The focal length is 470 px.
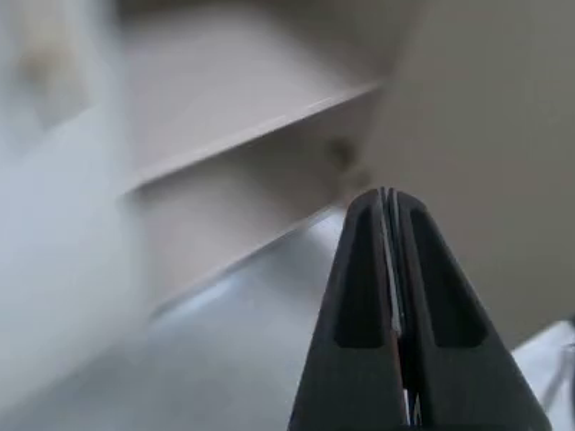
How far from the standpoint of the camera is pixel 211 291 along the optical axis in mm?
868

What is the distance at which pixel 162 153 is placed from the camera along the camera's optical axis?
19.27 inches

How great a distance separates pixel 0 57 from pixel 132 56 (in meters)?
0.316

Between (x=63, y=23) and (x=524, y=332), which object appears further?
(x=524, y=332)

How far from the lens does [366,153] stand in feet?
2.343

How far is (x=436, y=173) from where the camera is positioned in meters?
0.635

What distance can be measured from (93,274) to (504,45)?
494 mm

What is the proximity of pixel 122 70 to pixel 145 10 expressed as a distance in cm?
12.5

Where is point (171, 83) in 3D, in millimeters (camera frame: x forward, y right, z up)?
(555, -128, 149)

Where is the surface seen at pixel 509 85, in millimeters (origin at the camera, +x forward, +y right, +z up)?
(495, 247, 146)

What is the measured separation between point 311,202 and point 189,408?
0.393 m

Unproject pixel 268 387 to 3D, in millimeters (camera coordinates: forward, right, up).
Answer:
(788, -30, -288)

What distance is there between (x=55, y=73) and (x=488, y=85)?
0.431 m

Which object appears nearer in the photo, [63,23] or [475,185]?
[63,23]

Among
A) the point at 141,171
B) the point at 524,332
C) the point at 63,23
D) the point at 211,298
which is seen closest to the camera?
the point at 63,23

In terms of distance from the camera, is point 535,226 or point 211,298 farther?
point 211,298

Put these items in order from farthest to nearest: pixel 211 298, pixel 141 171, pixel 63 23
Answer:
pixel 211 298 → pixel 141 171 → pixel 63 23

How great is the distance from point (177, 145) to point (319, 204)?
391 millimetres

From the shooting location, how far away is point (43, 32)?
0.265 meters

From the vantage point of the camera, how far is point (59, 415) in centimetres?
71.1

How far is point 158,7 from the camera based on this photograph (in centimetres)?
64.0

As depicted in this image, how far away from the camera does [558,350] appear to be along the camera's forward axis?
2.939 feet

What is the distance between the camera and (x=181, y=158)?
49.3 cm
